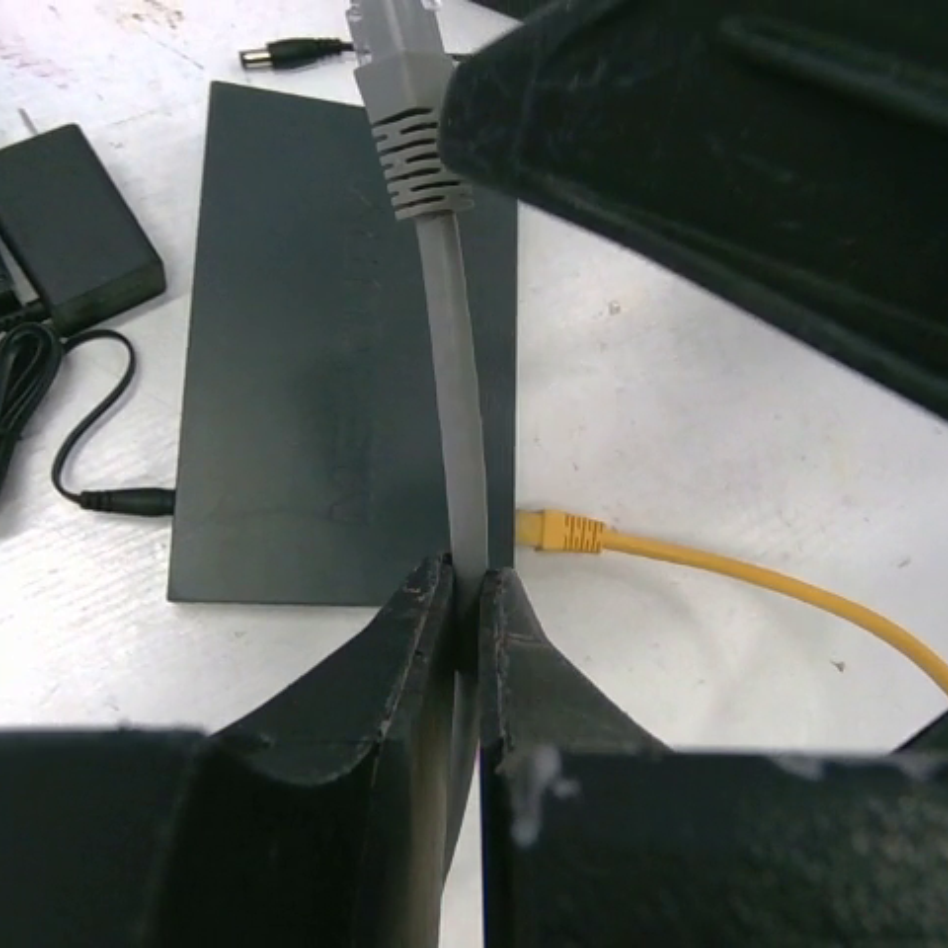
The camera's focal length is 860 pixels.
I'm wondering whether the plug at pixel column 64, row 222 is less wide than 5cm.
yes
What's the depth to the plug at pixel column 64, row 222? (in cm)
24.3
